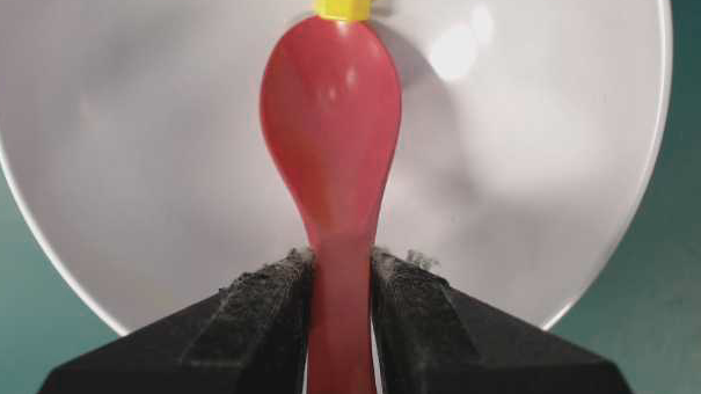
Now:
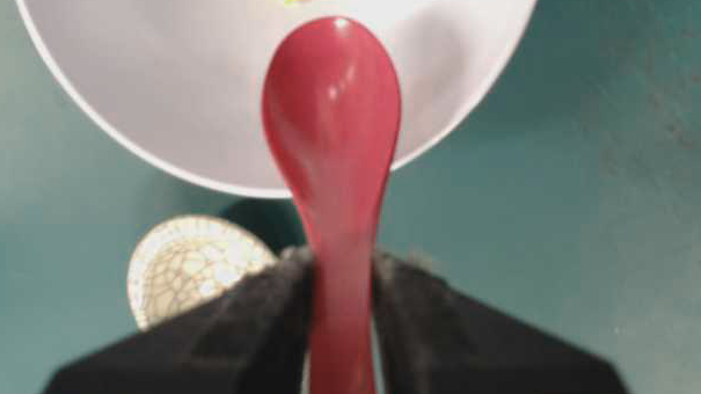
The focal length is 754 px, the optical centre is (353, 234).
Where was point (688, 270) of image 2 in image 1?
out of view
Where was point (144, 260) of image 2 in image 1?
out of view
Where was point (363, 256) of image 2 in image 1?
moved
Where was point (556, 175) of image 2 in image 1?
[639, 387]
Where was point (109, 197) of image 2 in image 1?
hidden
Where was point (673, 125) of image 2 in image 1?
out of view
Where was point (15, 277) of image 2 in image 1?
out of view
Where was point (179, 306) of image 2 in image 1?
out of view
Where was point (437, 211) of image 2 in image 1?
out of view
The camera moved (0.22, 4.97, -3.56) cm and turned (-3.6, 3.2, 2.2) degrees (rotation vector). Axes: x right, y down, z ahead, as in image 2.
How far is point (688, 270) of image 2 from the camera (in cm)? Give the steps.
In image 1: out of view, so can't triangulate
Depth: about 27.4 cm
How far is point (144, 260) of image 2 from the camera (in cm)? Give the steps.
In image 1: out of view, so can't triangulate
Depth: about 28.8 cm
